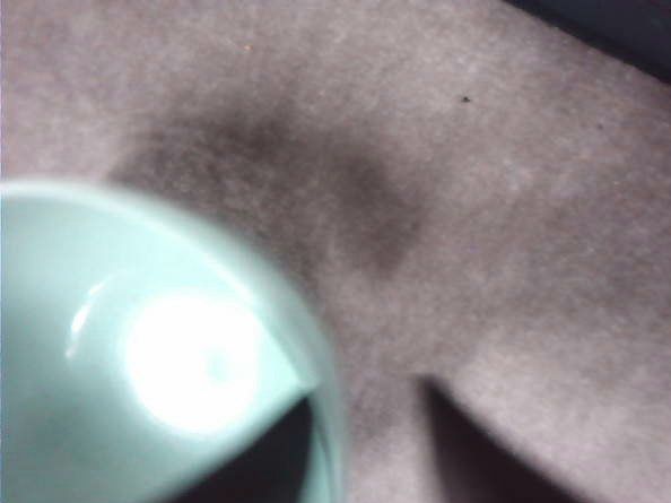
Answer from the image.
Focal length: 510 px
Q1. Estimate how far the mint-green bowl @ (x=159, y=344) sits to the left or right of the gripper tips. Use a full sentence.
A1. The lateral offset of the mint-green bowl @ (x=159, y=344) from the gripper fingertips is 6.4 cm to the left.

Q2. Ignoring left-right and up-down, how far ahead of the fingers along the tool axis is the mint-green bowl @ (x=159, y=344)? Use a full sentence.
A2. The mint-green bowl @ (x=159, y=344) lies ahead of the gripper tips, along the gripper axis, by 3.1 cm.

